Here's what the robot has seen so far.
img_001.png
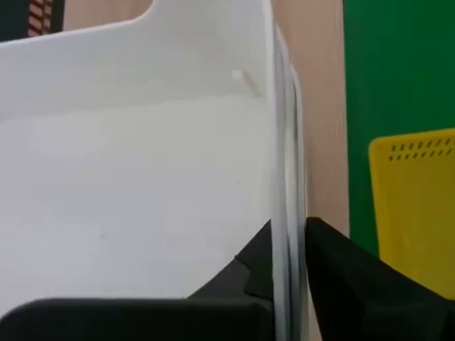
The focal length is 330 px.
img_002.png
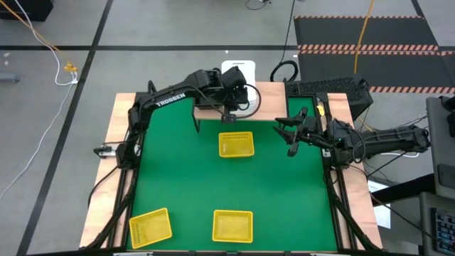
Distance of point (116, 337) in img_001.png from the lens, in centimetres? approximately 3.7 centimetres
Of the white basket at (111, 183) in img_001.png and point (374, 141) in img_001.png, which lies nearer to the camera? the white basket at (111, 183) in img_001.png
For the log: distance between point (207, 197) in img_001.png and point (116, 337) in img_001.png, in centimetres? approximately 10.8 centimetres
